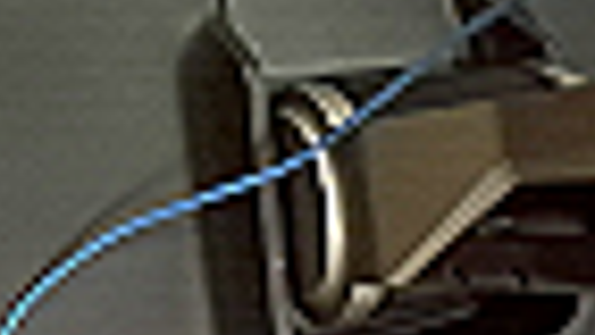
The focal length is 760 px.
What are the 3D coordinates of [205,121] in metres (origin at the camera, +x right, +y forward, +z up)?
(-0.051, 0.414, 0.025)

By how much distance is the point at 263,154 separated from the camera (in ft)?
1.26

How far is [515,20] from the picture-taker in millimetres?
521

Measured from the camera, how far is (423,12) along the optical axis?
0.53 metres

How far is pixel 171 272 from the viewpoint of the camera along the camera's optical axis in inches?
15.46

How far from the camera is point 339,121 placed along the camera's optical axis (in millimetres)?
359

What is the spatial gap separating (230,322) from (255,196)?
0.07 m

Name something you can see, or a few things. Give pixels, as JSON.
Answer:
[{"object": "thin blue cable", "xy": [205, 188]}]

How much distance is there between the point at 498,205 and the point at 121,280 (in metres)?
0.19

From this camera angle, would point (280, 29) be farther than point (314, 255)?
Yes

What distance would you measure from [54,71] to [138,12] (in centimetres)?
5.7

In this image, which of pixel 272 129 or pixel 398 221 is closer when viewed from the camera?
pixel 398 221

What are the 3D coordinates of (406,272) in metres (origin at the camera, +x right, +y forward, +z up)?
(0.046, 0.335, -0.044)

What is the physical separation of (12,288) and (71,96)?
0.10 m

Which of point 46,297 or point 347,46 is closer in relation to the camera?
point 46,297

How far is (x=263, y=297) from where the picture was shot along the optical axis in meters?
0.40

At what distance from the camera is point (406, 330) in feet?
1.61

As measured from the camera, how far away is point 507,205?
1.069ft
